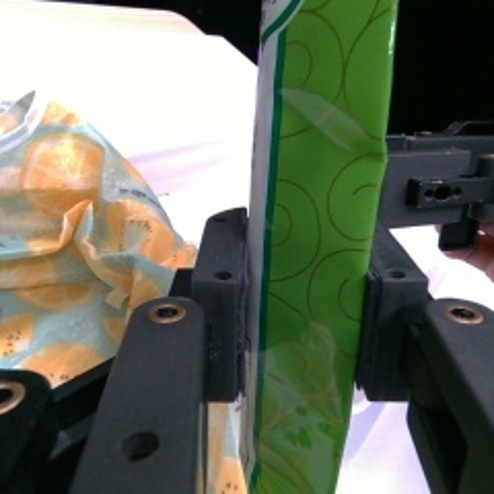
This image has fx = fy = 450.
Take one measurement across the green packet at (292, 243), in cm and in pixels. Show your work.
Actual span: about 2.3 cm
Edge pixels: (250, 241), (369, 249)
Span in the image = sqrt((369 - 250)^2 + (249 - 241)^2) = 119 px
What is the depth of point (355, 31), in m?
0.07
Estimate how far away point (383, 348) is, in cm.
8.2
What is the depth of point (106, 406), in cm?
5.5
